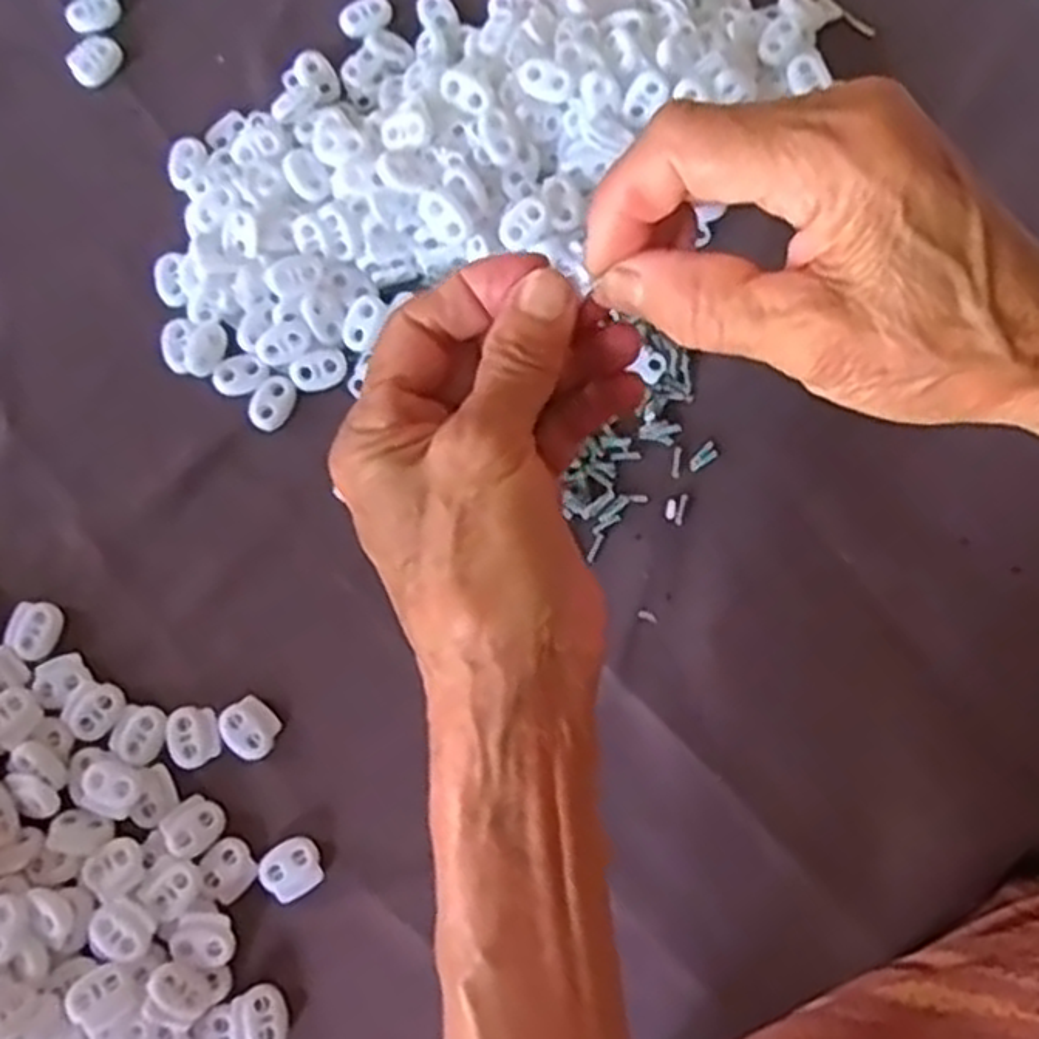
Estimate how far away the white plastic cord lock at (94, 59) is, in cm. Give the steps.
Endpoints: (74, 78), (117, 42)
True size ≈ 2.4 cm
Size in pixels = √((117 − 74)² + (78 − 42)²) = 56 px
Focal length ≈ 1020 px
Distance = focal length × true size ÷ size in pixels = 1020 × 2.4 ÷ 56 = 43.7 cm
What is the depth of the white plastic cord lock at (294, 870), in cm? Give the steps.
Endpoints: (263, 888), (319, 850)
True size ≈ 2.5 cm
Size in pixels = √((319 − 263)² + (888 − 850)²) = 68 px
Distance = focal length × true size ÷ size in pixels = 1020 × 2.5 ÷ 68 = 37.5 cm
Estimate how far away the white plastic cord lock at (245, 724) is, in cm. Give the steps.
Endpoints: (225, 707), (270, 752)
True size ≈ 2.4 cm
Size in pixels = √((270 − 225)² + (752 − 707)²) = 64 px
Distance = focal length × true size ÷ size in pixels = 1020 × 2.4 ÷ 64 = 38.2 cm
